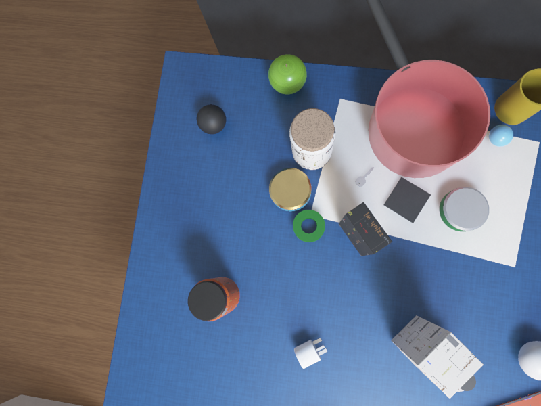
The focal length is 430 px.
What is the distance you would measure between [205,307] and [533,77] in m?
0.732

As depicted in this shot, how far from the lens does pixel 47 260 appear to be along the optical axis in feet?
6.092

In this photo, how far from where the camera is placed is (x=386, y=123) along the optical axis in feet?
2.897

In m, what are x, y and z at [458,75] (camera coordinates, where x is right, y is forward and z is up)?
(0.348, 0.793, 0.237)

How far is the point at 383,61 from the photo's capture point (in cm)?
134.5

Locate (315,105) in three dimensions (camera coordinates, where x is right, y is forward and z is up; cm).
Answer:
(9.6, 90.7, 20.8)

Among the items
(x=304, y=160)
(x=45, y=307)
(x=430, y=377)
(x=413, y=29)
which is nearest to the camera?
(x=430, y=377)

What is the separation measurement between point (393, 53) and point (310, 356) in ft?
1.908

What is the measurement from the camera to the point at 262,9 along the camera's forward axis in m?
1.155

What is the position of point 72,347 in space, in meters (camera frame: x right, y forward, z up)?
(-0.831, 1.793, -0.607)

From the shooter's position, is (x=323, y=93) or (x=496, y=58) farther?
(x=496, y=58)

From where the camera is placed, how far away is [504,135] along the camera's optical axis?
82.0 centimetres

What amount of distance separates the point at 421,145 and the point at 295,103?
0.274 meters

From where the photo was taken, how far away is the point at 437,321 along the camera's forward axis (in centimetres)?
82.3

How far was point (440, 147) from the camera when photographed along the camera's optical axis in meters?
0.866

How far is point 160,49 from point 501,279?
1.701 meters

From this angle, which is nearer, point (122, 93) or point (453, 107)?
point (453, 107)

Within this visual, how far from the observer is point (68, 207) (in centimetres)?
188.3

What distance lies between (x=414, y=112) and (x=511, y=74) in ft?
2.162

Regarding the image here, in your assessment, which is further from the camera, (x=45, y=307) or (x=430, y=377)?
(x=45, y=307)

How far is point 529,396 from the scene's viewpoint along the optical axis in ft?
2.584

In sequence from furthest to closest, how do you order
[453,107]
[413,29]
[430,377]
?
[413,29] → [453,107] → [430,377]

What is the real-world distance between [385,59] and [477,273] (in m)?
0.774
